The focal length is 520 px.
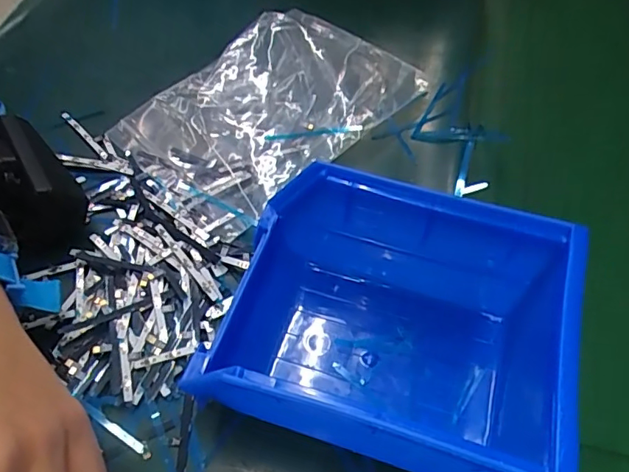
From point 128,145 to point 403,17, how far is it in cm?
44.3

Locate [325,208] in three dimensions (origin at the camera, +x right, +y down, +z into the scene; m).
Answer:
(0.005, -0.013, 0.247)

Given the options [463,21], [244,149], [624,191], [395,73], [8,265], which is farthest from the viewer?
[624,191]

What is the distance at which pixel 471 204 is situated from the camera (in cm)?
22.2

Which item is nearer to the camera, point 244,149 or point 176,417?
point 176,417

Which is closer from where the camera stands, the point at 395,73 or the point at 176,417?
the point at 176,417

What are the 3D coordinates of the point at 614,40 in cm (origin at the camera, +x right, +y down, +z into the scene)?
(48.8, -31.8, 88.3)

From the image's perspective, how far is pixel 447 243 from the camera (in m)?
0.238

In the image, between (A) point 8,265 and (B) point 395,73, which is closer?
(A) point 8,265

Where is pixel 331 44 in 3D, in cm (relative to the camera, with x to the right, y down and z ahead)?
(1.3, -14.1, 39.0)

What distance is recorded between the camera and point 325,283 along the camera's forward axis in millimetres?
277

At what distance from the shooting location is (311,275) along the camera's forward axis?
281mm

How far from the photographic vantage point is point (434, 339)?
0.859ft

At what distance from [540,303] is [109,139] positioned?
0.272m

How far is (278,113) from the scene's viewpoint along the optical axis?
353 mm

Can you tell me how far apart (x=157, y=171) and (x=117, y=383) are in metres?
0.137

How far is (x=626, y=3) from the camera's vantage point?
2.737 ft

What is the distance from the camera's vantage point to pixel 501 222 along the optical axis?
22.1cm

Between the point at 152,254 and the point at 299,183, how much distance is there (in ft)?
0.311

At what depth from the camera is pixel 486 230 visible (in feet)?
0.737

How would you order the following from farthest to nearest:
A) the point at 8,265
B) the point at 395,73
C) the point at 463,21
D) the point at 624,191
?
the point at 624,191, the point at 463,21, the point at 395,73, the point at 8,265

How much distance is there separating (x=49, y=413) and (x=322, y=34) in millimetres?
316

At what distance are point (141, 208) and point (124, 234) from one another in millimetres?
24
